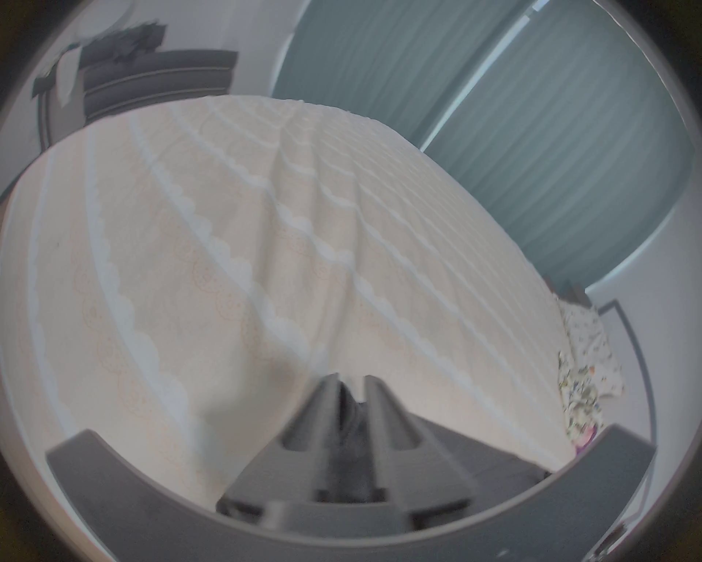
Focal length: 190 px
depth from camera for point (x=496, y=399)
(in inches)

6.6 in

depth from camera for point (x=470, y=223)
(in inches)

19.3 in

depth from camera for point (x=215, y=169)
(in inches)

6.3 in

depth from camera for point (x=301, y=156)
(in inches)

9.4 in

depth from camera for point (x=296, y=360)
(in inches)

4.3 in

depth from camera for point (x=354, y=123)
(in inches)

21.8 in

